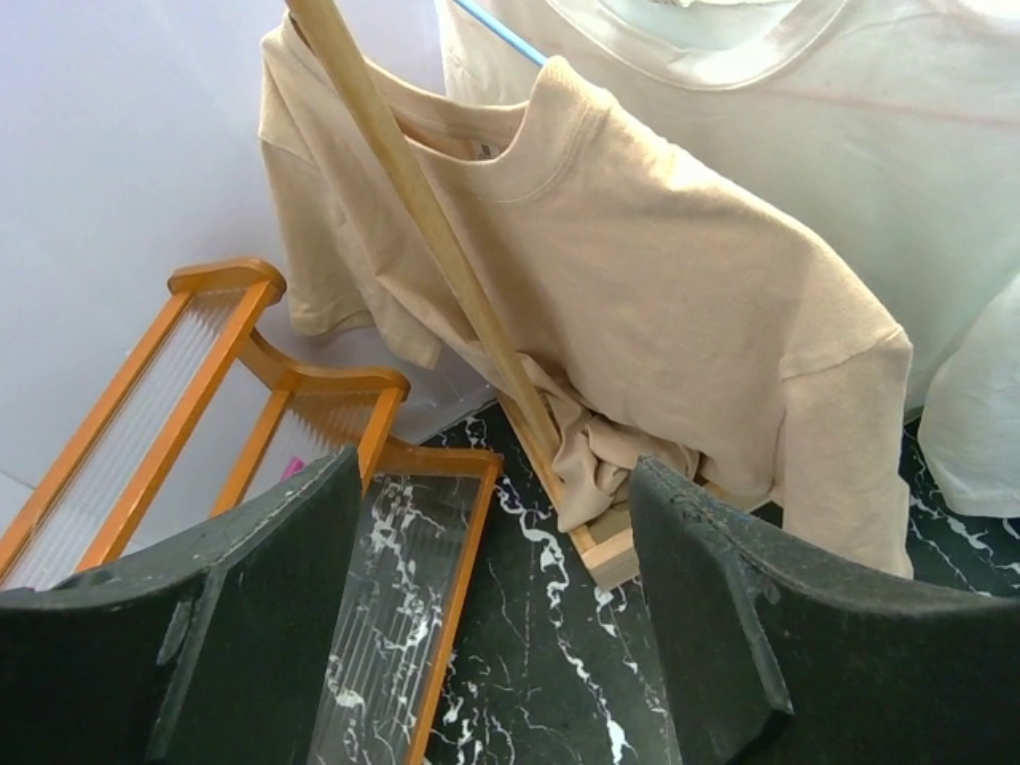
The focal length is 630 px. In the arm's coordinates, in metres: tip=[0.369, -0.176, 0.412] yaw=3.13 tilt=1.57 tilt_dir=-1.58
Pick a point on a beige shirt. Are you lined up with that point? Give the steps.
Beige shirt: at (689, 327)
Going straight down, the gripper lands at: (681, 760)
Offset right in the picture ≈ 0.059 m
Offset up in the picture ≈ 0.126 m
Picture right, in the arm's axes = (cos(yaw), sin(yaw)) = (cos(3.13), sin(3.13)) = (-1.000, 0.012)
Picture up, in the arm's axes = (-sin(yaw), cos(yaw)) = (-0.012, -1.000)
Move = offset right * picture right + offset up * picture up = 0.059 * (-1.000, 0.012) + 0.126 * (-0.012, -1.000) = (-0.061, -0.125) m
Goal = tip + move = (0.369, -0.176) + (-0.061, -0.125) = (0.308, -0.301) m
Distance to move = sqrt((-0.061)^2 + (-0.125)^2) = 0.139 m
Lined up (within 0.02 m)? 0.139 >= 0.02, so no
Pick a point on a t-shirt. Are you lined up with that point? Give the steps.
T-shirt: at (866, 115)
Going straight down, the gripper lands at: (681, 760)
Offset right in the picture ≈ 0.151 m
Offset up in the picture ≈ 0.185 m
Picture right, in the arm's axes = (cos(yaw), sin(yaw)) = (cos(3.13), sin(3.13)) = (-1.000, 0.012)
Picture up, in the arm's axes = (-sin(yaw), cos(yaw)) = (-0.012, -1.000)
Move = offset right * picture right + offset up * picture up = 0.151 * (-1.000, 0.012) + 0.185 * (-0.012, -1.000) = (-0.153, -0.183) m
Goal = tip + move = (0.369, -0.176) + (-0.153, -0.183) = (0.216, -0.359) m
Distance to move = sqrt((-0.153)^2 + (-0.183)^2) = 0.239 m
Lined up (within 0.02 m)? 0.239 >= 0.02, so no
